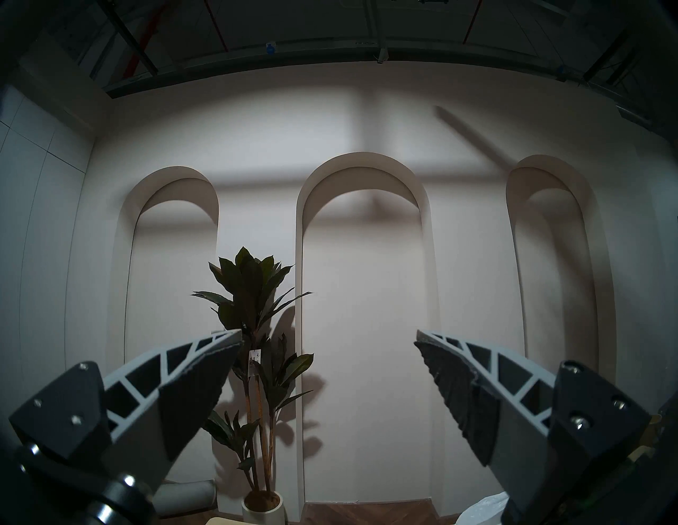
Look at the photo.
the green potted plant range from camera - 1264 millimetres
